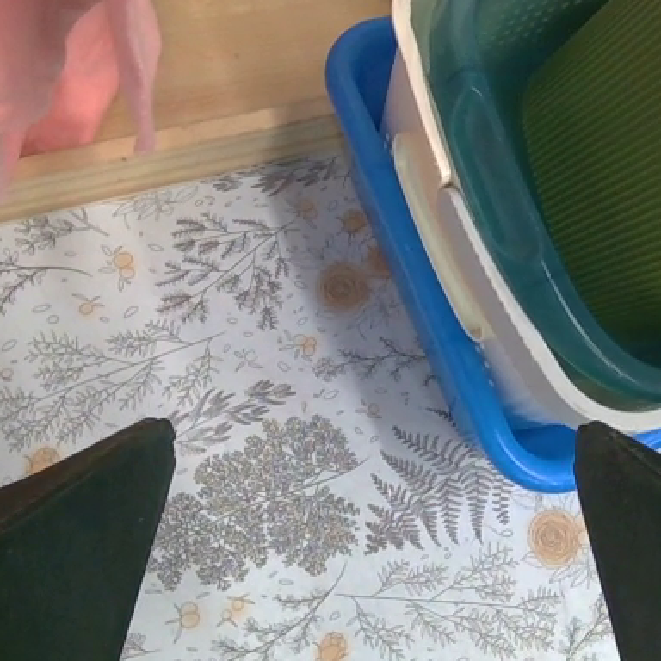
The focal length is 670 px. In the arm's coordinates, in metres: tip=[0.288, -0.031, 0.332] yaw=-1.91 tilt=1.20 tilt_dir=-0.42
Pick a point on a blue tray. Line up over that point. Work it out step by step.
Blue tray: at (532, 457)
Spot straight below the gripper: (282, 521)
Error right in the picture ≈ 0.127 m
Error up in the picture ≈ 0.028 m
Picture right, in the arm's axes = (cos(yaw), sin(yaw)) = (cos(-1.91), sin(-1.91)) = (-0.333, -0.943)
Picture up, in the arm's axes = (-sin(yaw), cos(yaw)) = (0.943, -0.333)
Move = error right × picture right + error up × picture up = 0.127 × (-0.333, -0.943) + 0.028 × (0.943, -0.333) = (-0.016, -0.129) m
Target = tip + move = (0.288, -0.031) + (-0.016, -0.129) = (0.272, -0.160) m
Distance to move = √((-0.016)² + (-0.129)²) = 0.130 m
Already lined up (within 0.02 m)? 0.130 ≥ 0.02, so no
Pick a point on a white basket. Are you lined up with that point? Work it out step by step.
White basket: at (541, 393)
Spot straight below the gripper: (282, 521)
Error right in the picture ≈ 0.108 m
Error up in the picture ≈ 0.049 m
Picture right, in the arm's axes = (cos(yaw), sin(yaw)) = (cos(-1.91), sin(-1.91)) = (-0.333, -0.943)
Picture up, in the arm's axes = (-sin(yaw), cos(yaw)) = (0.943, -0.333)
Move = error right × picture right + error up × picture up = 0.108 × (-0.333, -0.943) + 0.049 × (0.943, -0.333) = (0.010, -0.118) m
Target = tip + move = (0.288, -0.031) + (0.010, -0.118) = (0.298, -0.149) m
Distance to move = √(0.010² + (-0.118)²) = 0.118 m
Lined up (within 0.02 m)? 0.118 ≥ 0.02, so no
